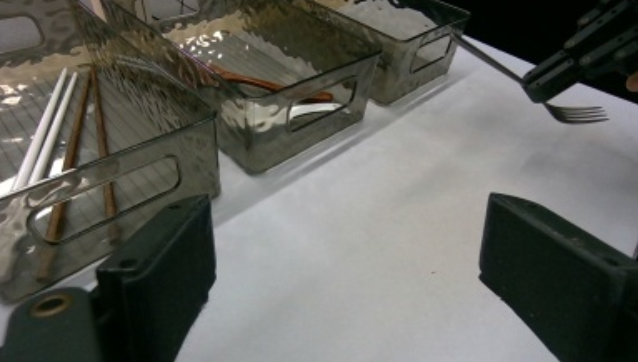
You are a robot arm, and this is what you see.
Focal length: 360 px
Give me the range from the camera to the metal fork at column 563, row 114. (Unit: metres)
0.402
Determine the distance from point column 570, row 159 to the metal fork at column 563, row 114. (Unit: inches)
2.2
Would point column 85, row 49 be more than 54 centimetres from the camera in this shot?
no
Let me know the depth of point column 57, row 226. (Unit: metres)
0.241
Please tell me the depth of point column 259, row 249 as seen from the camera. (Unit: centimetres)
25.5
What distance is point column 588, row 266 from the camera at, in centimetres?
6.5
